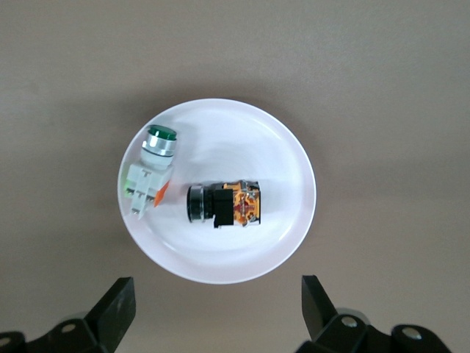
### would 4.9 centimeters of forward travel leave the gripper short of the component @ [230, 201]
Yes.

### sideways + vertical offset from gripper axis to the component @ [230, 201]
0.7 centimeters right, 2.7 centimeters up.

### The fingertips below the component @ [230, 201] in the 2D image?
Yes.

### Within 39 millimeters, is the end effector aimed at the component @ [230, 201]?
Yes.

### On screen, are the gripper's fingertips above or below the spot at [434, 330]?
Above.

